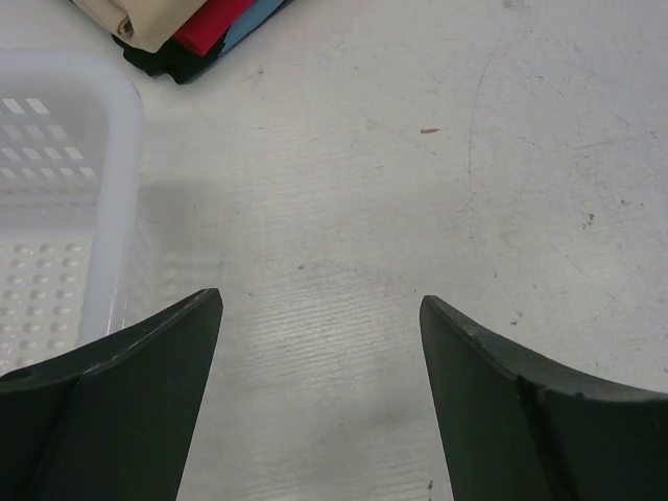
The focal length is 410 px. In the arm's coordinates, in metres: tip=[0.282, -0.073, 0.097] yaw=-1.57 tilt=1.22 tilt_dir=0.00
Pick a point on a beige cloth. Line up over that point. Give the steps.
Beige cloth: at (144, 23)
Where the gripper would land: (325, 336)
Gap right in the picture ≈ -0.107 m
Gap up in the picture ≈ 0.171 m
Picture right, in the arm's axes = (cos(yaw), sin(yaw)) = (cos(-1.57), sin(-1.57)) = (0.001, -1.000)
Picture up, in the arm's axes = (-sin(yaw), cos(yaw)) = (1.000, 0.001)
Move = gap right × picture right + gap up × picture up = -0.107 × (0.001, -1.000) + 0.171 × (1.000, 0.001) = (0.171, 0.107) m
Goal = tip + move = (0.282, -0.073) + (0.171, 0.107) = (0.453, 0.034) m
Length of the move = √(0.171² + 0.107²) = 0.202 m
Lined up before moving (within 0.02 m)? 0.202 ≥ 0.02, so no
